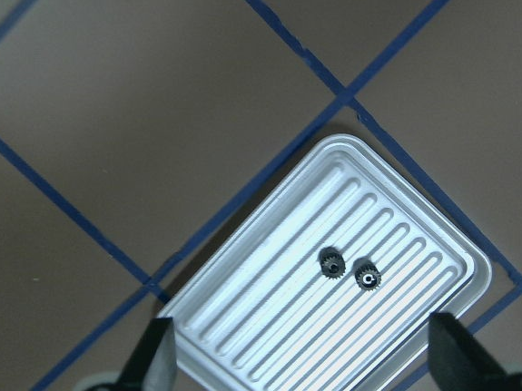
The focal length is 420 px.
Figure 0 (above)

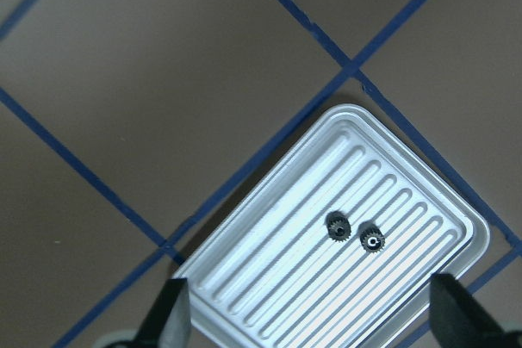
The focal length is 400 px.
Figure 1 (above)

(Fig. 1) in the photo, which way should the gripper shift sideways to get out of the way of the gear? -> left
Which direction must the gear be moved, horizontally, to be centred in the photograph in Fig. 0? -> left
